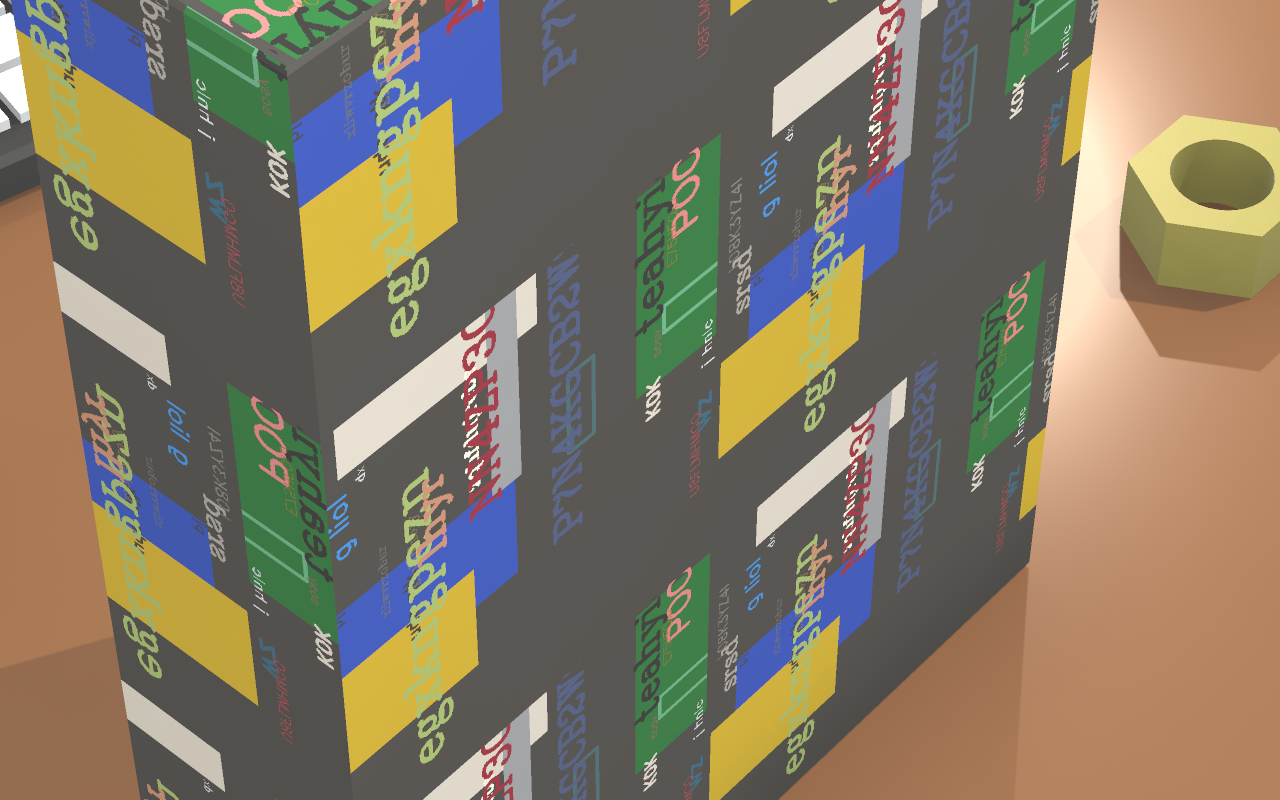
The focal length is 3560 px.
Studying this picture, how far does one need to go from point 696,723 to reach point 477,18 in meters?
0.216

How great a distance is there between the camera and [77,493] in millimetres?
794

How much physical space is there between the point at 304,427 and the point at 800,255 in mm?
124

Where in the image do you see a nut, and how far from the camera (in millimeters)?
(1198, 231), 826 millimeters

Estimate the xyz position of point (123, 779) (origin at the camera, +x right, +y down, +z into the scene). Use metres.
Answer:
(-0.107, 0.079, 0.738)

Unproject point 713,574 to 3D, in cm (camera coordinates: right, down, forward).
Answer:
(1.4, 3.2, 65.7)

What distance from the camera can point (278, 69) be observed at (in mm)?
477

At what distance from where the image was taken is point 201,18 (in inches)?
19.04

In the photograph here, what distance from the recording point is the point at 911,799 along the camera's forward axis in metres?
0.735

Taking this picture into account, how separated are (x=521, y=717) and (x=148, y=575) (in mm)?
73

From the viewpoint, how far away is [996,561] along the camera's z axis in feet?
2.507

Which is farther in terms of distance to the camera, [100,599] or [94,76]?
[100,599]

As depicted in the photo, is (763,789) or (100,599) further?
(100,599)

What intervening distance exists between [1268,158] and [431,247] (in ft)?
1.198

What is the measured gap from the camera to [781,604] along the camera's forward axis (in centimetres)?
68.7

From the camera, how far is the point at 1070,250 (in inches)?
33.42

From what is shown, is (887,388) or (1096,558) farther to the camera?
(1096,558)

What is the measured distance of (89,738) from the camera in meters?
0.746
